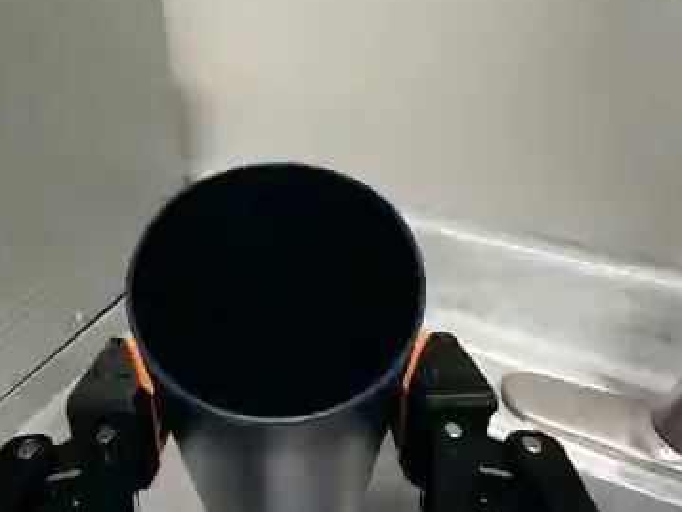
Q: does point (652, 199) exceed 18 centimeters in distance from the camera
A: yes
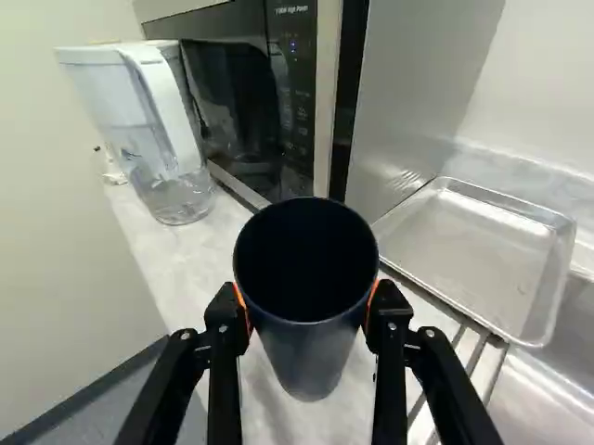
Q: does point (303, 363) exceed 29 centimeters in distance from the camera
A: no
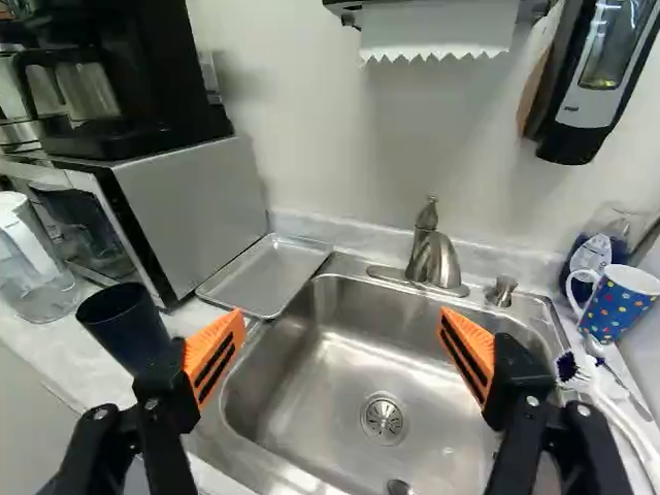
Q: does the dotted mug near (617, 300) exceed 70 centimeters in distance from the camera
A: no
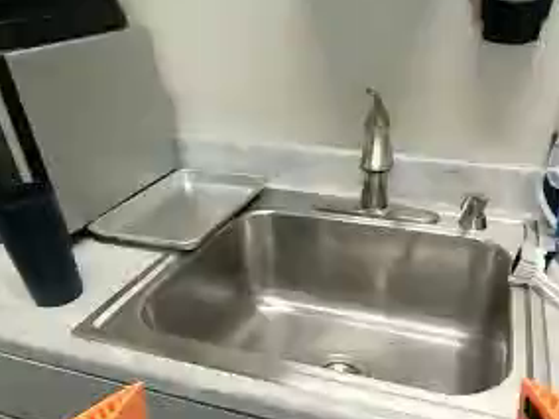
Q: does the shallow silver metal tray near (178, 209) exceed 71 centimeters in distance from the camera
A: yes
